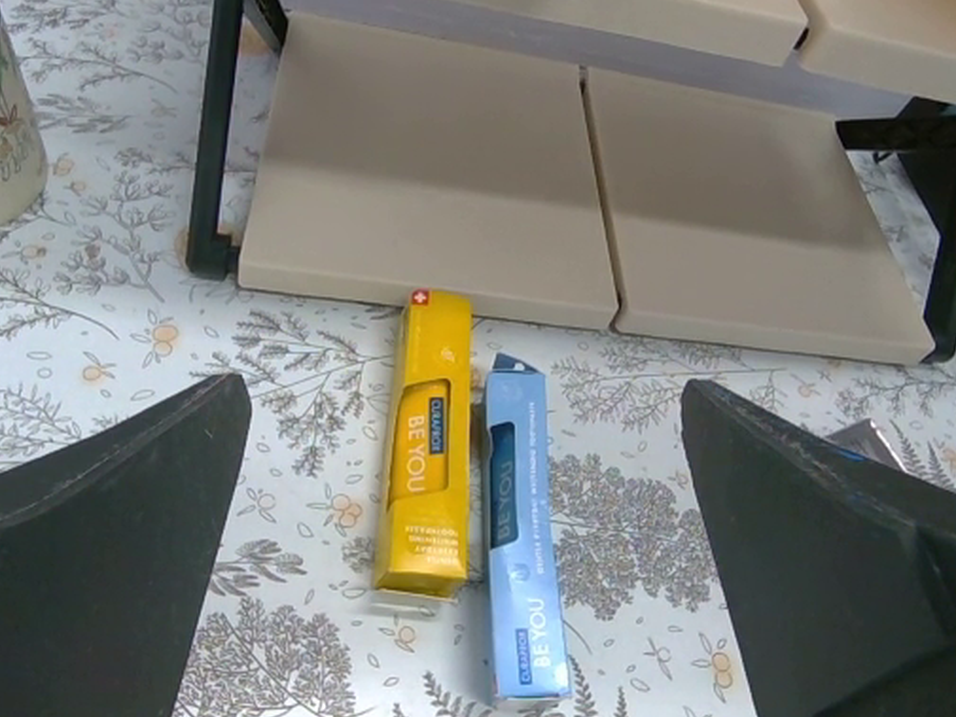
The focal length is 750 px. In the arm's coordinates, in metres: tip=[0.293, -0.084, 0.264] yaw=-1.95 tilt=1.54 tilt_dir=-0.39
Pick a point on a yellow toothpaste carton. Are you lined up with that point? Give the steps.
Yellow toothpaste carton: at (423, 515)
Where the gripper would land if it went straight down: (329, 662)
Offset right in the image ~ 0.034 m
Offset up in the image ~ 0.059 m
Image right, in the arm's axes = (cos(yaw), sin(yaw)) = (cos(-1.95), sin(-1.95)) = (-0.370, -0.929)
Image up, in the arm's axes = (-sin(yaw), cos(yaw)) = (0.929, -0.370)
Move = offset right * image right + offset up * image up = 0.034 * (-0.370, -0.929) + 0.059 * (0.929, -0.370) = (0.042, -0.053) m
Goal = tip + move = (0.293, -0.084) + (0.042, -0.053) = (0.335, -0.137) m
Distance to move = sqrt(0.042**2 + (-0.053)**2) = 0.068 m
Lined up (within 0.02 m)? 0.068 >= 0.02, so no
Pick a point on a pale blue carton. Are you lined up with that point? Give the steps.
Pale blue carton: at (525, 591)
Where the gripper would land if it went straight down: (329, 662)
Offset right in the image ~ 0.081 m
Offset up in the image ~ 0.026 m
Image right, in the arm's axes = (cos(yaw), sin(yaw)) = (cos(-1.95), sin(-1.95)) = (-0.370, -0.929)
Image up, in the arm's axes = (-sin(yaw), cos(yaw)) = (0.929, -0.370)
Move = offset right * image right + offset up * image up = 0.081 * (-0.370, -0.929) + 0.026 * (0.929, -0.370) = (-0.006, -0.085) m
Goal = tip + move = (0.293, -0.084) + (-0.006, -0.085) = (0.287, -0.169) m
Distance to move = sqrt((-0.006)**2 + (-0.085)**2) = 0.085 m
Lined up (within 0.02 m)? 0.085 >= 0.02, so no
